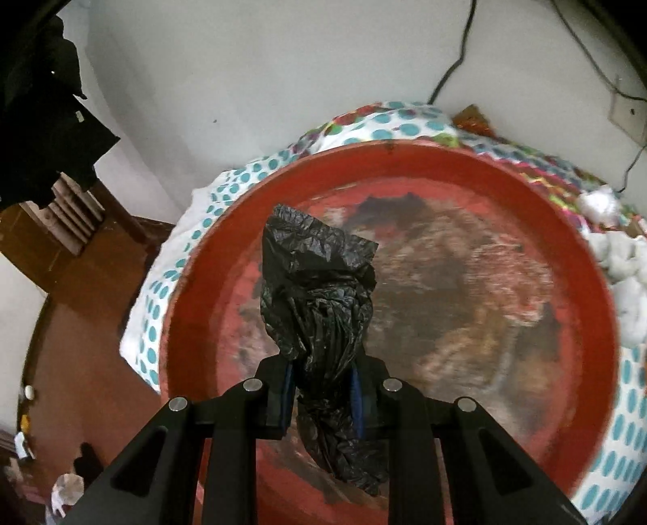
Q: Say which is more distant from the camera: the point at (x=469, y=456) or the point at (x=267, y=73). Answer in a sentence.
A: Checking the point at (x=469, y=456) against the point at (x=267, y=73), the farther from the camera turns out to be the point at (x=267, y=73).
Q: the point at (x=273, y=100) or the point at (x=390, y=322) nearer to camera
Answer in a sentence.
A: Looking at the point at (x=273, y=100) and the point at (x=390, y=322), what sits nearer the lens is the point at (x=390, y=322).
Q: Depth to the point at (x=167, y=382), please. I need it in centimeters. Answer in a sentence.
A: The point at (x=167, y=382) is at a depth of 11.8 cm.
